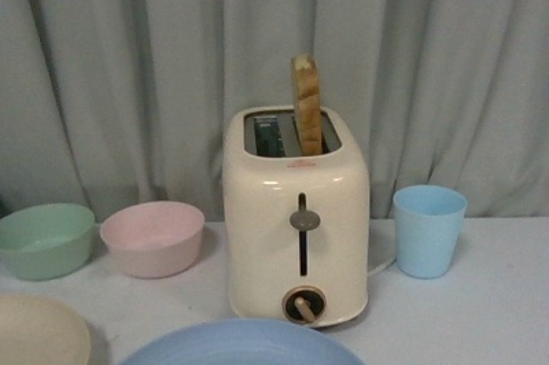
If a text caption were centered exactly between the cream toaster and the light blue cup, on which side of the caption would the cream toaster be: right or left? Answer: left
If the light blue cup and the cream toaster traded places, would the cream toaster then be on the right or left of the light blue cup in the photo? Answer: right
